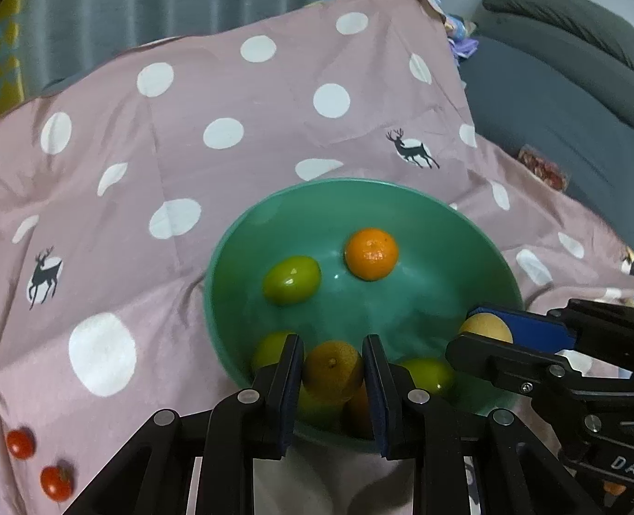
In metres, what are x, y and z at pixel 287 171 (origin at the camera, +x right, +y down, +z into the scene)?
(-0.041, -0.117, 0.374)

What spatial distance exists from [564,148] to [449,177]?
12.41 inches

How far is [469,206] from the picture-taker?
35.1cm

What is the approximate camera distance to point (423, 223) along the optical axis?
0.765 feet

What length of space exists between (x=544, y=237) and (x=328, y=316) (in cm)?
40.3

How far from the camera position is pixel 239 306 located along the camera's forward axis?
0.627 ft

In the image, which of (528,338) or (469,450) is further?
(528,338)

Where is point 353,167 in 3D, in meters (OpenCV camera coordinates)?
(0.050, -0.125, 0.378)

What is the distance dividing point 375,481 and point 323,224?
0.204 meters

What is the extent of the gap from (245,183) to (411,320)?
0.853ft

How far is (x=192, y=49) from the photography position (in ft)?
1.262

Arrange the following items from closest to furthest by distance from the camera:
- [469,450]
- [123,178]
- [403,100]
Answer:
[469,450] < [123,178] < [403,100]

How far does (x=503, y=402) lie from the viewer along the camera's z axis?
0.111 m

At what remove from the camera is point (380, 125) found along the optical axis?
472 millimetres

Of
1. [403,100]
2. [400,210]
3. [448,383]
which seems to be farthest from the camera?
[403,100]

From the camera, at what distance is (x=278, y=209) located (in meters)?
0.217

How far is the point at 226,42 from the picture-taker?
405 mm

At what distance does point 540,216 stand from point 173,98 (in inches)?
27.56

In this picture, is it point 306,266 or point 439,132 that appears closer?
point 306,266

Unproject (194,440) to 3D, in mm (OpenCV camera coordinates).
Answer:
(-35, 50, 62)

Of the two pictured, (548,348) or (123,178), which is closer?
(548,348)

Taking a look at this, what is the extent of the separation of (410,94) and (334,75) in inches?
5.71

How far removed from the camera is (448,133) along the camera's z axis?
47.2 centimetres
